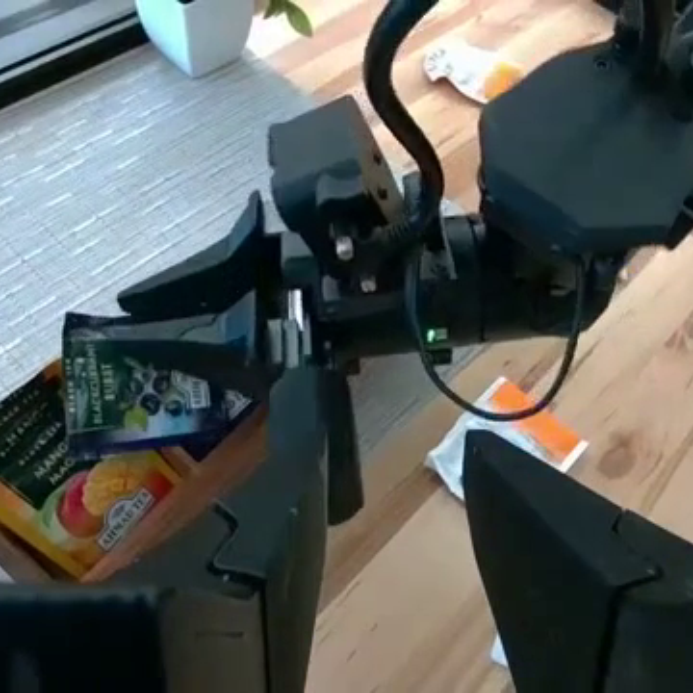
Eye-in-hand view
(1) Is the dark sachet @ (158,387) beyond where the jaws end up after a 7 cm advance along their pointing direction? Yes or no?
Solution: Yes
(2) Give me the range from the camera to the wooden tray @ (16,547). Measure in cm. No need to be exact.
Solution: 27 cm
(3) how far is the tray stand orange sachets @ (62,480) away from the gripper tips
Measure in cm. No need to be exact.
Solution: 22 cm
(4) What move in the plane at right angles to the fingers makes the tool tip face the wooden tray @ (16,547) head-on (cm)? No need to be exact.
Solution: 16 cm to the left, then 12 cm down
(5) Give me the side offset to the dark sachet @ (158,387), measured from the fingertips. Measure in cm. No need to be exact.
Solution: 10 cm to the left
